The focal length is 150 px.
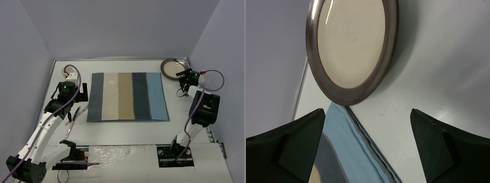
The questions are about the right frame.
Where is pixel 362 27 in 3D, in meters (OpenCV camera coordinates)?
(-0.006, -0.102, 0.240)

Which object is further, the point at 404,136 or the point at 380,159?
the point at 380,159

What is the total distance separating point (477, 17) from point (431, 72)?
0.065m

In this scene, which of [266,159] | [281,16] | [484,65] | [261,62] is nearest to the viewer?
[266,159]

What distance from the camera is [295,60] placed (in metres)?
0.403

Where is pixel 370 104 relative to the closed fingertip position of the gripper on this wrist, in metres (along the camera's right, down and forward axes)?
(0.007, 0.001, 0.096)

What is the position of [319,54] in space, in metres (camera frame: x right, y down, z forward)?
(-0.096, -0.074, 0.307)

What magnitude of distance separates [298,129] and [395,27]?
5.58 inches

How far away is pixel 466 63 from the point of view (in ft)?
0.483

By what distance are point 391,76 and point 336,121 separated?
0.170 meters

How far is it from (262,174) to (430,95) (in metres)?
0.166

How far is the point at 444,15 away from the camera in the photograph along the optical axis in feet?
0.513

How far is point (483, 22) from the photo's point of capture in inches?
5.34

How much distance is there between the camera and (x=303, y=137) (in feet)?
0.333

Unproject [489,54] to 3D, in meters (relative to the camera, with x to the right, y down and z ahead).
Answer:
(0.111, -0.033, 0.134)

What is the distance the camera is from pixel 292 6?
1.010ft

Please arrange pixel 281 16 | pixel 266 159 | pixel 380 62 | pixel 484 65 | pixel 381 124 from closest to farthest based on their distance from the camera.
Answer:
1. pixel 266 159
2. pixel 484 65
3. pixel 380 62
4. pixel 381 124
5. pixel 281 16

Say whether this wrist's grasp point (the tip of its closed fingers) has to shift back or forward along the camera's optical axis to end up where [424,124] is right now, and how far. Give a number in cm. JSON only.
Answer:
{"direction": "back", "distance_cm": 3.9}

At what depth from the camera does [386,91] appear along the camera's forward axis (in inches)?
8.66

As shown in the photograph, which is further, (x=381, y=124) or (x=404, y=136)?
(x=381, y=124)

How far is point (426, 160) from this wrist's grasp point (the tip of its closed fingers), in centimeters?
6.7

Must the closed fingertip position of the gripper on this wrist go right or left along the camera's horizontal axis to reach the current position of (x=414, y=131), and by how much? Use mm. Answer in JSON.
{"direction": "right", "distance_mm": 43}

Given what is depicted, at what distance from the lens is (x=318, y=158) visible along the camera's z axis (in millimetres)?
386

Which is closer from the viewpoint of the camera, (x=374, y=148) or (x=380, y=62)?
(x=380, y=62)

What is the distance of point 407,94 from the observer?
19.7 cm

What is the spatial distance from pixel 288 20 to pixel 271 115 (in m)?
0.324

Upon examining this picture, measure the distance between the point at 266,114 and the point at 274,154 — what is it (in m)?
0.492
